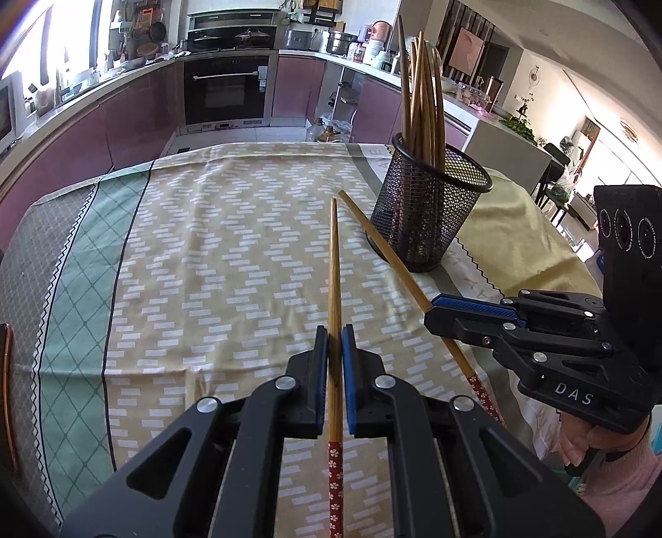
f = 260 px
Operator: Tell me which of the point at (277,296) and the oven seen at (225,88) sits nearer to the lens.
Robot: The point at (277,296), it seems.
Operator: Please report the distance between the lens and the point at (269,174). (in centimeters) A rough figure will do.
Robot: That's 28 centimeters.
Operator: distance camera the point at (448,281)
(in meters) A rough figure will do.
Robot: About 0.22 meters from the camera.
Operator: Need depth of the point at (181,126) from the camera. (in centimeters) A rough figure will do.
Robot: About 176 centimeters from the camera.
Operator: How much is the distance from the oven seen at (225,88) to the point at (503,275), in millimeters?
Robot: approx 2399 millimeters
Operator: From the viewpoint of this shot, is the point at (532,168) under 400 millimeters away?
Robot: no
